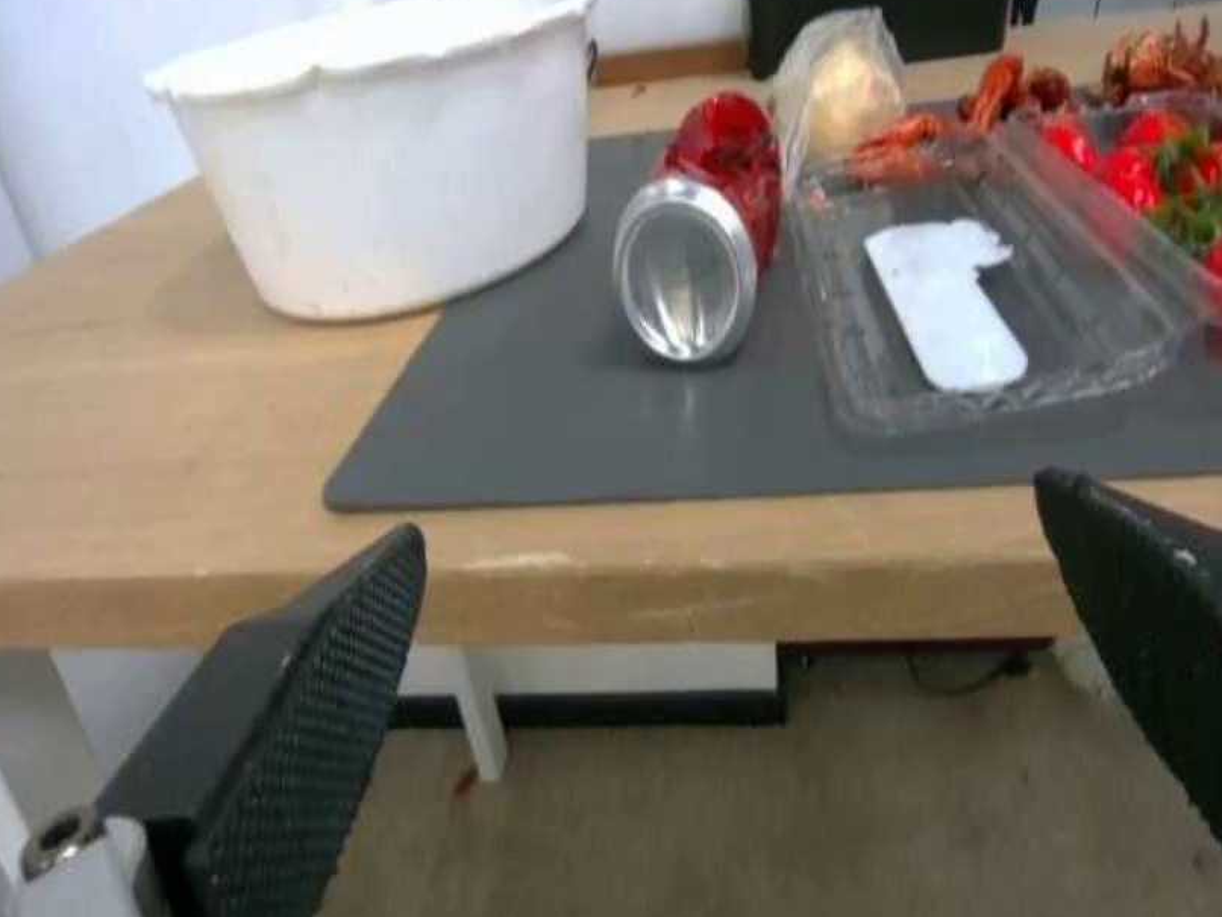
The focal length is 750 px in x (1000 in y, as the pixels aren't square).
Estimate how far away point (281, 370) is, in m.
0.35
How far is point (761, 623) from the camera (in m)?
0.22
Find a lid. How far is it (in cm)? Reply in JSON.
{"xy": [687, 270], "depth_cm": 27.7}
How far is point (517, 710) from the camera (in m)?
1.18
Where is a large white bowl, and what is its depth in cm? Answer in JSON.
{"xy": [393, 149], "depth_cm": 32.8}
